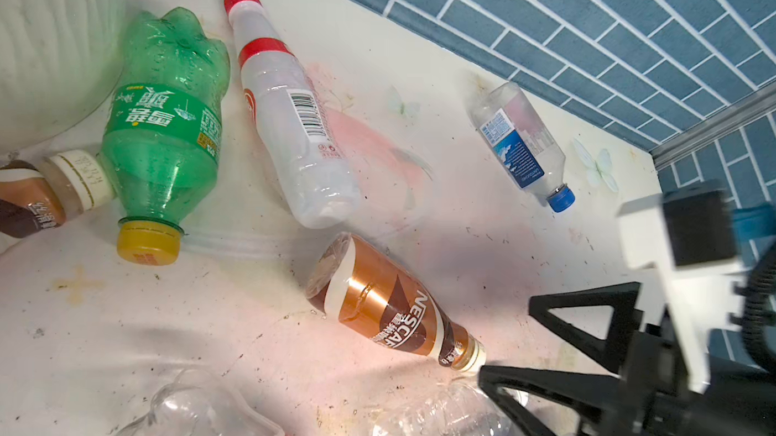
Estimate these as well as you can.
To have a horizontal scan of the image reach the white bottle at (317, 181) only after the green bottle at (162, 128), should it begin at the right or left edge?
left
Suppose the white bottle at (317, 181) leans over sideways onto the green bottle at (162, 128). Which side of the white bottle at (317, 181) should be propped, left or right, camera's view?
left
